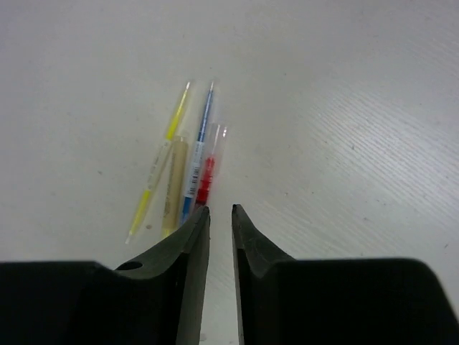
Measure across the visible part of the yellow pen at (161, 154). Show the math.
True size ≈ 15.4 cm
Edge pixels: (128, 242), (190, 82)
Size in the image = √((190 − 128)² + (242 − 82)²) = 172 px
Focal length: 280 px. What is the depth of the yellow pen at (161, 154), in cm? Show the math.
Distance = focal length × true size ÷ size in the image = 280 × 15.4 ÷ 172 = 25.1 cm
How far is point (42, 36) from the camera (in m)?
0.276
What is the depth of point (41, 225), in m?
0.278
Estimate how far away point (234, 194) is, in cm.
23.9
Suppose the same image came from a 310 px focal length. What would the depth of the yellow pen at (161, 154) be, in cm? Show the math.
Distance = focal length × true size ÷ size in the image = 310 × 15.4 ÷ 172 = 27.8 cm
